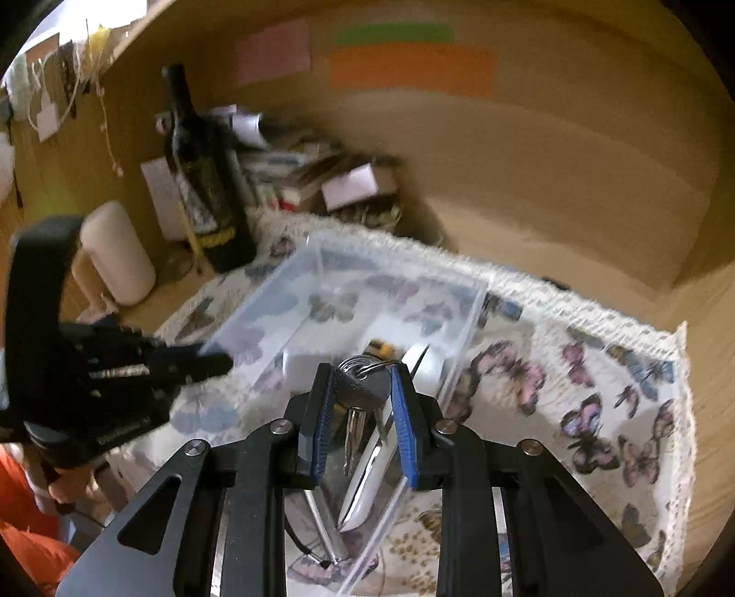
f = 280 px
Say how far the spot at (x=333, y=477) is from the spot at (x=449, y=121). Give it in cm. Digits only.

37.4

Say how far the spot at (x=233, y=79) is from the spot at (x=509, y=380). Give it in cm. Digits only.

58.3

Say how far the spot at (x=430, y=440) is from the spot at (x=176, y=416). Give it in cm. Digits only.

24.0

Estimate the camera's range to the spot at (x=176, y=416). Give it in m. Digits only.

0.207

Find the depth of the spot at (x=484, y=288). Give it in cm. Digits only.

20.7

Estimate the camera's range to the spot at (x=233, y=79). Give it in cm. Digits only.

33.4

